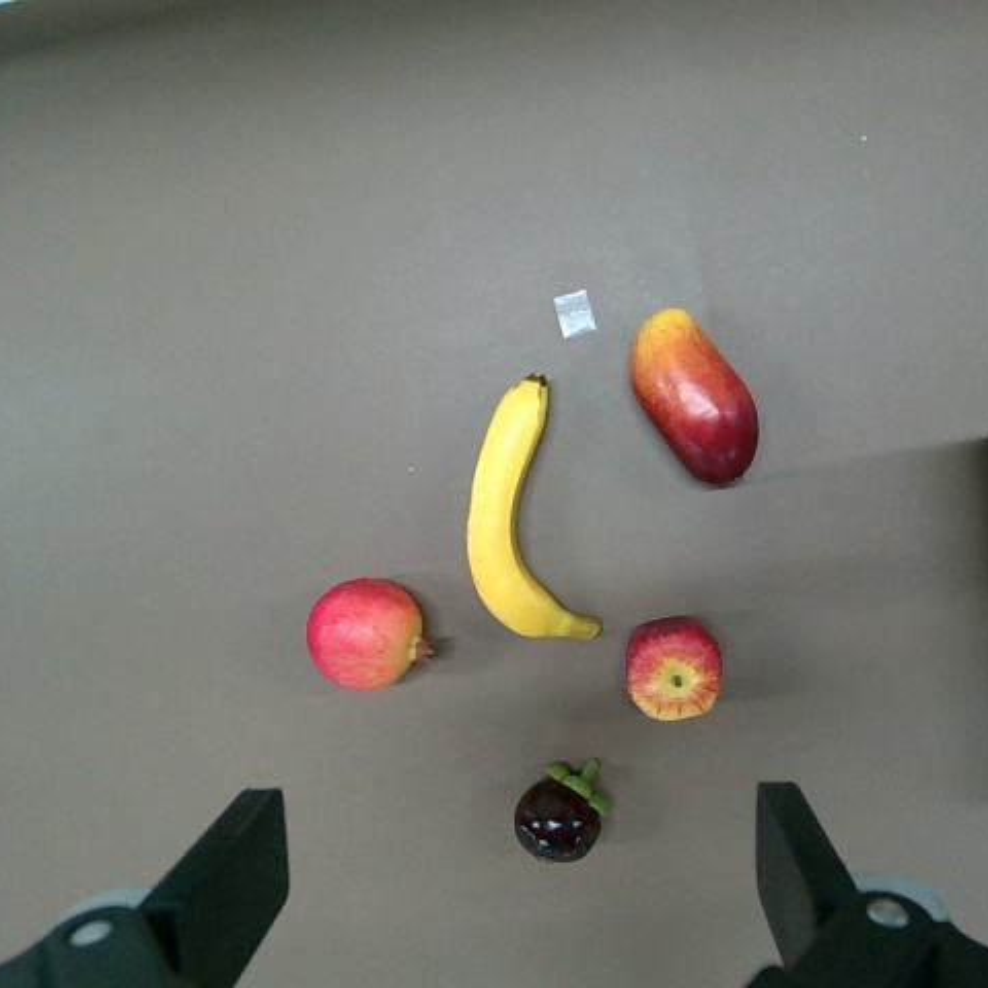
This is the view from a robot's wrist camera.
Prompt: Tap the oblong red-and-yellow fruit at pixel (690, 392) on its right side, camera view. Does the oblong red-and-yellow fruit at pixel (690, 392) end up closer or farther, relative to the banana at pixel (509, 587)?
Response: Closer.

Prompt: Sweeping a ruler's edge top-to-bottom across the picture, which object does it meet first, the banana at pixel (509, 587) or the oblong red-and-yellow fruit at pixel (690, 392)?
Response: The oblong red-and-yellow fruit.

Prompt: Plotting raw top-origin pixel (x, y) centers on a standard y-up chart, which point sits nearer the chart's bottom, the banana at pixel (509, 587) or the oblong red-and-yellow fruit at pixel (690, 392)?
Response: The oblong red-and-yellow fruit.

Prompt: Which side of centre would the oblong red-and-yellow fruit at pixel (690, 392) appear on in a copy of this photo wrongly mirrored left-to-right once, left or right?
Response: Left.

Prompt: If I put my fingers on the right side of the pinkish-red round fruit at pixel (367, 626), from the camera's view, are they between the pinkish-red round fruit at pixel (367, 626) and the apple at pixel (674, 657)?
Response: Yes.

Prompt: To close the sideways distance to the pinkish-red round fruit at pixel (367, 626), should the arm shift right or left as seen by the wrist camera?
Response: Left.

